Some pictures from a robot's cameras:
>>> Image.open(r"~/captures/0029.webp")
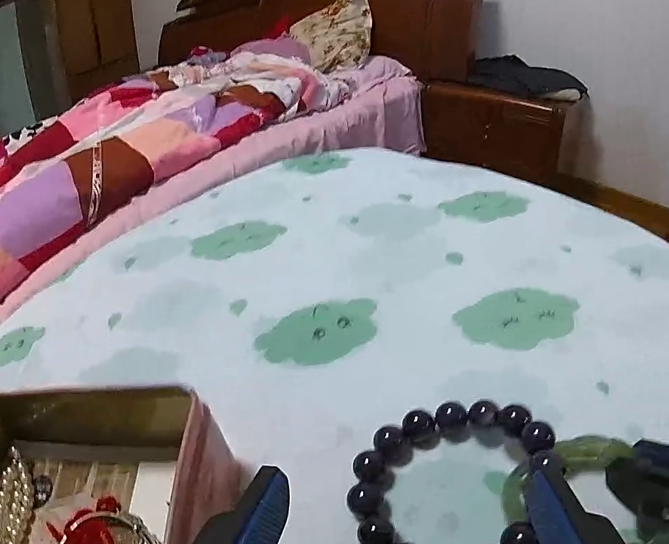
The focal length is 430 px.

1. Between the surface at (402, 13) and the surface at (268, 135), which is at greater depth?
The surface at (402, 13)
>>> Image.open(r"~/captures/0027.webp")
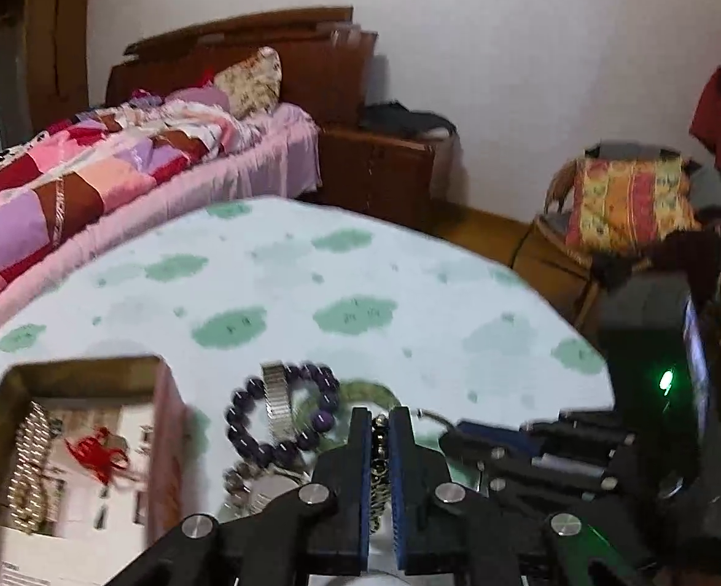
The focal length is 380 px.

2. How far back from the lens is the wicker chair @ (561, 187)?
3.5 feet
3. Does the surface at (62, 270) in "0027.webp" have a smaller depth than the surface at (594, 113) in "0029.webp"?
Yes
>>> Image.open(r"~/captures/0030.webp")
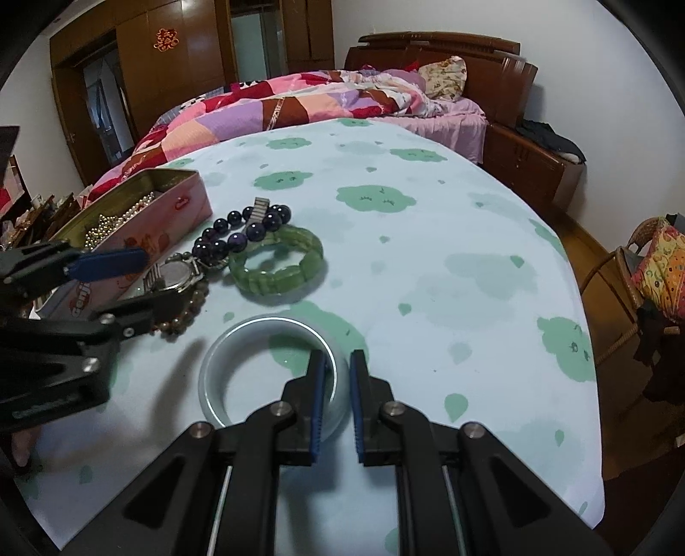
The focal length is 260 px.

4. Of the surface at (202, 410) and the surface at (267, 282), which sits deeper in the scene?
The surface at (267, 282)
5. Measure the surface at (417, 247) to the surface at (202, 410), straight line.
0.5 feet
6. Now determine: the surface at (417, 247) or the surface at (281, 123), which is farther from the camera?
The surface at (281, 123)
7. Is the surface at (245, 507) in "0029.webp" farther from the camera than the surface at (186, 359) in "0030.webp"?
No
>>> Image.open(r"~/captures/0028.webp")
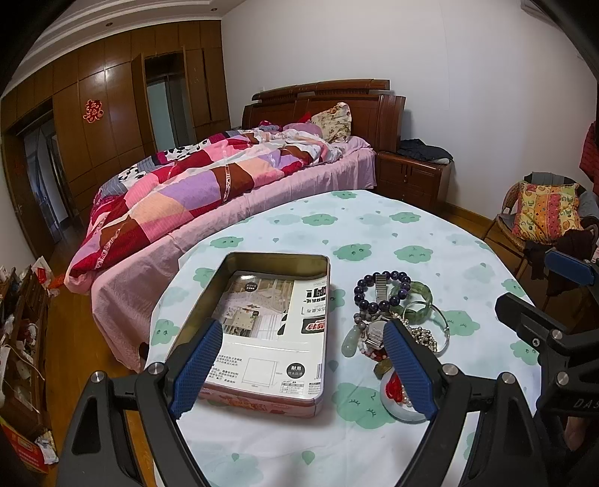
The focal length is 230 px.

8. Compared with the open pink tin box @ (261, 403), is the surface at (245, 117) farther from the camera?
Yes
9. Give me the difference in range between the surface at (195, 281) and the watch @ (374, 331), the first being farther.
0.3 feet
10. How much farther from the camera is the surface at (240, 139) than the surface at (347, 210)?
2.9 feet
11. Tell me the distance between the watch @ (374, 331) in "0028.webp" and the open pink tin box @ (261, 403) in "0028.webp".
0.4 feet
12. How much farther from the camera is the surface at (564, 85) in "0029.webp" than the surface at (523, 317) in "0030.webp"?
3.8 feet
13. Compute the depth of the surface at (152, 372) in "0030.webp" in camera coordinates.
0.4 feet
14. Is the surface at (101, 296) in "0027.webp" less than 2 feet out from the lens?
Yes
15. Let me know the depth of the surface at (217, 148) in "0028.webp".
3.9 feet
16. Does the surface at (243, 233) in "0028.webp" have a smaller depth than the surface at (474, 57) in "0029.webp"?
Yes
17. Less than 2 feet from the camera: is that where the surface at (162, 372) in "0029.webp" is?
Yes
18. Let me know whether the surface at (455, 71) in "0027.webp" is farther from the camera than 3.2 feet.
Yes
